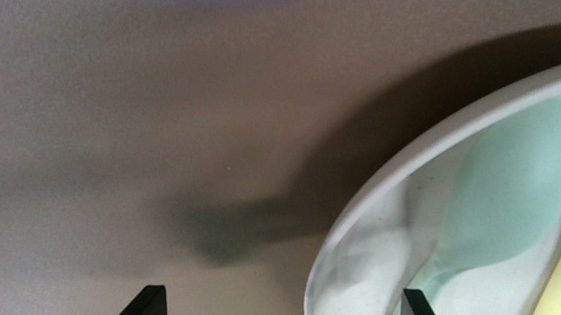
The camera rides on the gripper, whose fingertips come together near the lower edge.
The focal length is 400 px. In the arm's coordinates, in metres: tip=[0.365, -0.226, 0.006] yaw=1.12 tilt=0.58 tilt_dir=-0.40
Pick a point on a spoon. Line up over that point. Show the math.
Spoon: at (518, 176)
Where the gripper would land: (284, 278)
Gap right in the picture: about 0.073 m
Gap up in the picture: about 0.075 m
Picture right, in the arm's axes = (cos(yaw), sin(yaw)) = (cos(1.12), sin(1.12)) = (0.436, 0.900)
Picture up, in the arm's axes = (-sin(yaw), cos(yaw)) = (-0.900, 0.436)
Move = gap right * picture right + gap up * picture up = 0.073 * (0.436, 0.900) + 0.075 * (-0.900, 0.436) = (-0.036, 0.098) m
Target = tip + move = (0.365, -0.226) + (-0.036, 0.098) = (0.329, -0.128) m
Length of the move = sqrt((-0.036)^2 + 0.098^2) = 0.104 m
Lined up to begin with (within 0.02 m)? 0.104 >= 0.02, so no
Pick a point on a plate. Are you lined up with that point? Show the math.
Plate: at (382, 237)
Where the gripper would land: (284, 278)
Gap right in the picture: about 0.040 m
Gap up in the picture: about 0.033 m
Picture right, in the arm's axes = (cos(yaw), sin(yaw)) = (cos(1.12), sin(1.12)) = (0.436, 0.900)
Picture up, in the arm's axes = (-sin(yaw), cos(yaw)) = (-0.900, 0.436)
Move = gap right * picture right + gap up * picture up = 0.040 * (0.436, 0.900) + 0.033 * (-0.900, 0.436) = (-0.012, 0.050) m
Target = tip + move = (0.365, -0.226) + (-0.012, 0.050) = (0.353, -0.176) m
Length of the move = sqrt((-0.012)^2 + 0.050^2) = 0.051 m
Lined up (within 0.02 m)? 0.051 >= 0.02, so no
